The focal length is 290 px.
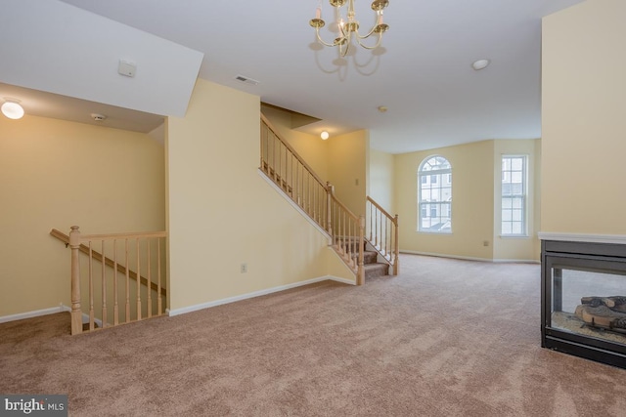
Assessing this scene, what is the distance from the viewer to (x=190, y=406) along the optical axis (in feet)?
5.68

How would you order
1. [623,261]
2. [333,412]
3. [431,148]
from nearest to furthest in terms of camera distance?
[333,412]
[623,261]
[431,148]

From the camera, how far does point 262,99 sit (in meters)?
4.19

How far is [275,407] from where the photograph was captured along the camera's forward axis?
1725mm

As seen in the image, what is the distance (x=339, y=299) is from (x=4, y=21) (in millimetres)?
4039

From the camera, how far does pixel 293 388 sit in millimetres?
1910

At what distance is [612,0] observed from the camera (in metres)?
2.12

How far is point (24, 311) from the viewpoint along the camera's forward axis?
3.33 meters

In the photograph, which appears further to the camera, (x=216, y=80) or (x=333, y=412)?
(x=216, y=80)

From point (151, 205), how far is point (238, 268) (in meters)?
1.68

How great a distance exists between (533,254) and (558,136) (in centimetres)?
539

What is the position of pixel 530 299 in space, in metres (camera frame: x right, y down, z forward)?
(2.86, 1.19, 3.82)

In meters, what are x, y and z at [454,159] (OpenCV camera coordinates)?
(3.49, -1.21, 7.19)

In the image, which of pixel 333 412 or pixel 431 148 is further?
pixel 431 148

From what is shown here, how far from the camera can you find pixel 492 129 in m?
5.80

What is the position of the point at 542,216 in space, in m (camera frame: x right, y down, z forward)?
(1.90, 0.06, 2.41)

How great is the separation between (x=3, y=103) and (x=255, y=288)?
10.9 feet

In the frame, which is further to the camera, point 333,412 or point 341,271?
point 341,271

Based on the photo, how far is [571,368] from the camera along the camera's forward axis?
2.11m

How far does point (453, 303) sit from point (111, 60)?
453cm

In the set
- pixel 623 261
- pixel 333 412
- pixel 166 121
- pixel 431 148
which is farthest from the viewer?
pixel 431 148

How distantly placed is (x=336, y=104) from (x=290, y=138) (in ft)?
5.70

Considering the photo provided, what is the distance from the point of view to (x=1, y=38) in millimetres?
2182
